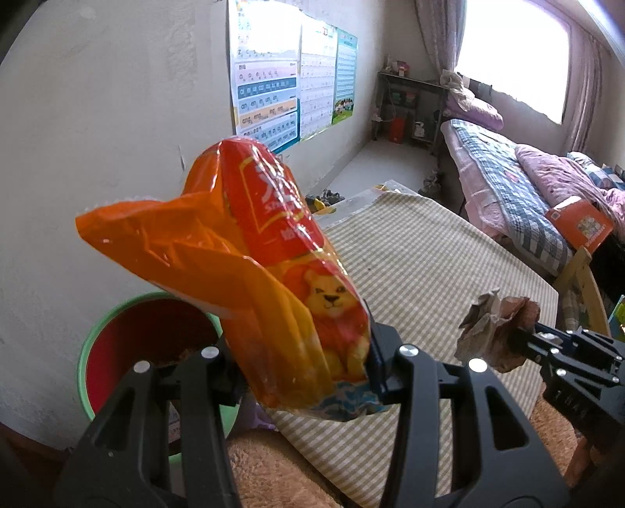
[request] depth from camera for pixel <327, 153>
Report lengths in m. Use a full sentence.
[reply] The distance between the lens and pixel <327, 153> is 1.31m.
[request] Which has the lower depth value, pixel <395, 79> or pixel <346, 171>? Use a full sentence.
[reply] Between pixel <395, 79> and pixel <346, 171>, the one more in the foreground is pixel <346, 171>.
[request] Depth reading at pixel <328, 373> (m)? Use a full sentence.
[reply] Pixel <328, 373> has a depth from the camera of 0.07m.
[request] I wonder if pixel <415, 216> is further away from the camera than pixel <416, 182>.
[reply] nope
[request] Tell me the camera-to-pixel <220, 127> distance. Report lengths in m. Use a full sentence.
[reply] The distance between the lens and pixel <220, 127> is 0.56m.
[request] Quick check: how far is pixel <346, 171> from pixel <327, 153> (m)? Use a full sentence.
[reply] Measured point to point, pixel <346, 171> and pixel <327, 153> are 0.37m apart.
